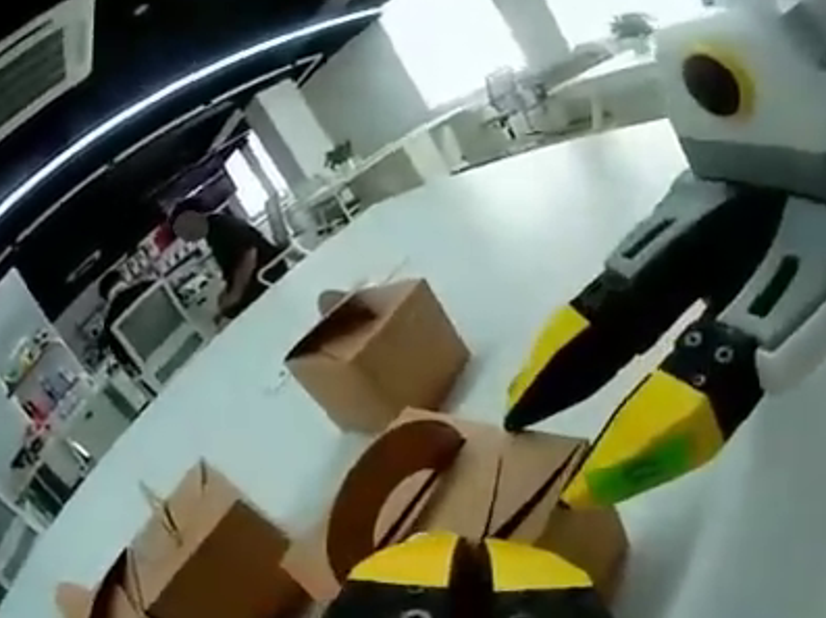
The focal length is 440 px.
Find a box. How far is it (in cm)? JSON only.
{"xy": [381, 352], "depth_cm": 29.5}
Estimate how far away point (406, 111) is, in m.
4.902
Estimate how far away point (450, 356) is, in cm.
34.8
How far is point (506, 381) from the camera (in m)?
0.320
